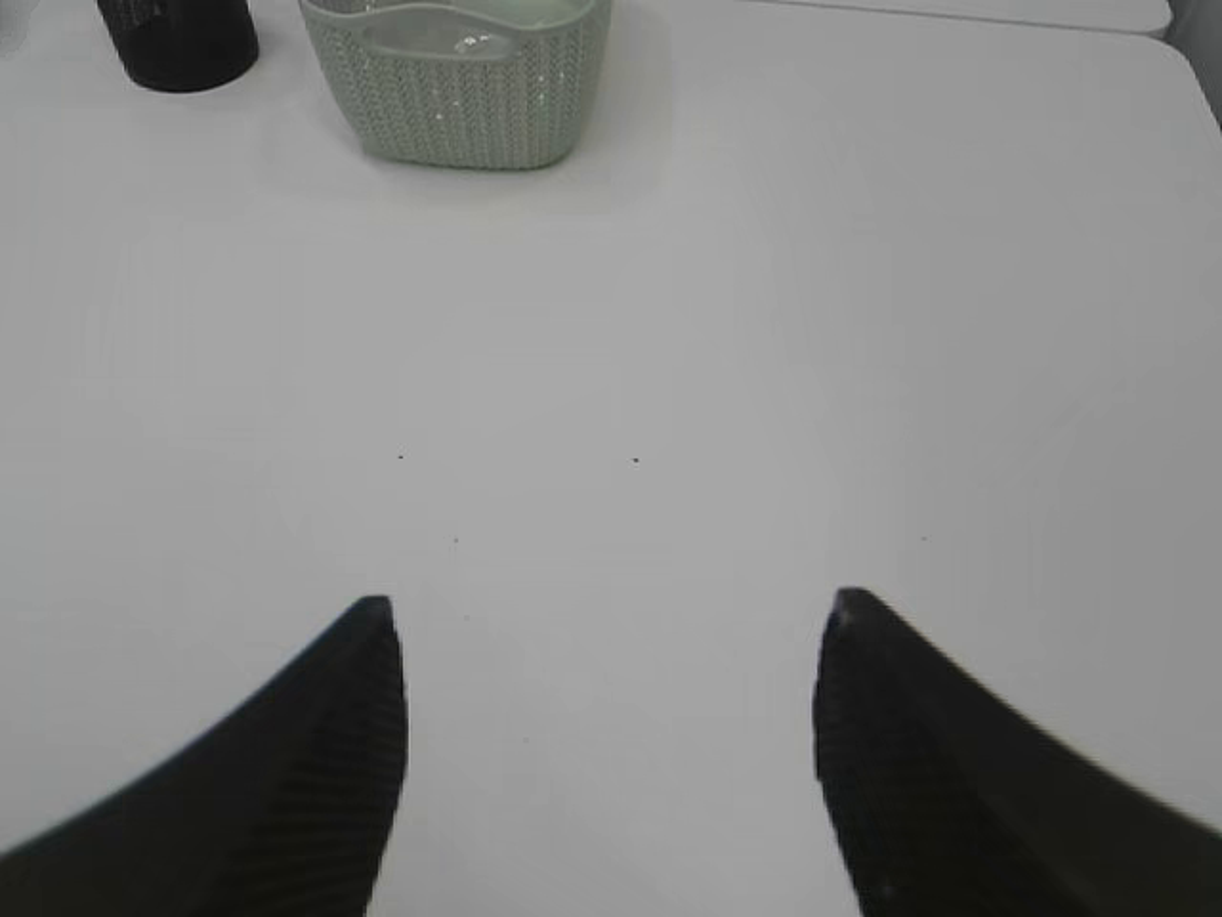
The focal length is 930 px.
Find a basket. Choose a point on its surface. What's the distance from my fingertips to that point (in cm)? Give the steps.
Where the fingertips would meet: at (606, 619), depth ≈ 12.1 cm
Basket: at (457, 86), depth ≈ 46.3 cm
Forward = object depth − fingertip depth = 46.3 − 12.1 = 34.2 cm
Right of the fingertips ≈ -7.7 cm
Down from the fingertips ≈ -19.1 cm
Distance = √(forward² + right² + down²) = √(34.2² + (-7.7)² + (-19.1)²) = 39.9 cm
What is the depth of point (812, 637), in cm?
35.7
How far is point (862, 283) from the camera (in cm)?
47.4
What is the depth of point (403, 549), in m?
0.375
